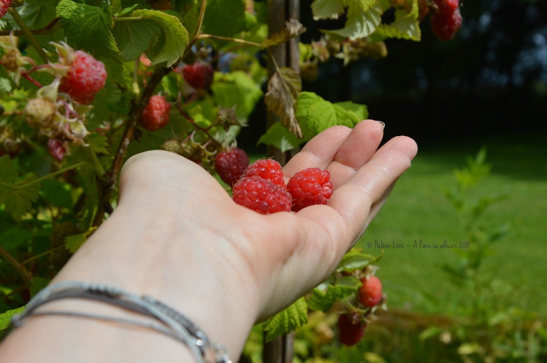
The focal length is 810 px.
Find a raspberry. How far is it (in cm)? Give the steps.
Position in the image: (260, 195)
Edges: (232, 187), (290, 204)
Apparent span = sqrt((290 - 232)**2 + (204 - 187)**2) = 60 px
Physical span ~ 2.3 cm
Distance = focal length * physical span / apparent span = 810 * 2.3 / 60 = 31.0 cm
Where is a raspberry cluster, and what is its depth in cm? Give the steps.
Position in the image: (275, 190)
Edges: (232, 187), (332, 188)
Apparent span = sqrt((332 - 232)**2 + (188 - 187)**2) = 100 px
Physical span ~ 4.1 cm
Distance = focal length * physical span / apparent span = 810 * 4.1 / 100 = 33.2 cm
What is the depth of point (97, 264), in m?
0.262
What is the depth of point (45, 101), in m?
0.266
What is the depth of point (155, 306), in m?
0.252
